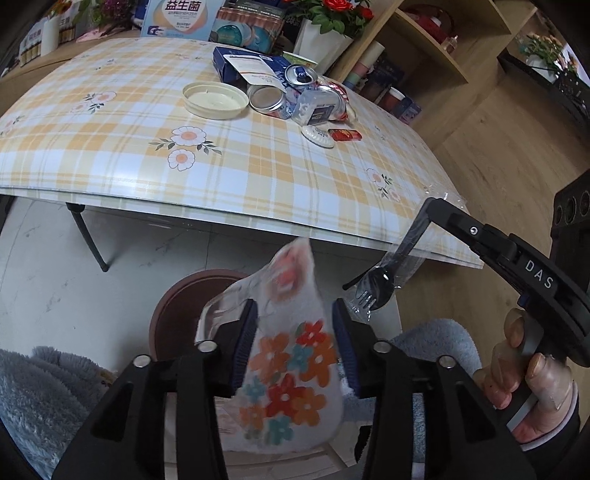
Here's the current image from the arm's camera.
**Give the depth of point x=125, y=145 relative to the camera.**
Roughly 16.2 cm.

**Compute the depth of point x=117, y=310 in camera coordinates.**
Roughly 46.4 cm.

**What's the camera depth reading for point x=210, y=292?**
Roughly 43.3 cm.

**which one is more distant point x=279, y=177 or point x=433, y=78**
Point x=433, y=78.

**Guess how far point x=451, y=211 is from the lens.**
Roughly 13.3 cm.

**Depth of point x=366, y=155 from the viewer?**
Roughly 35.1 cm.

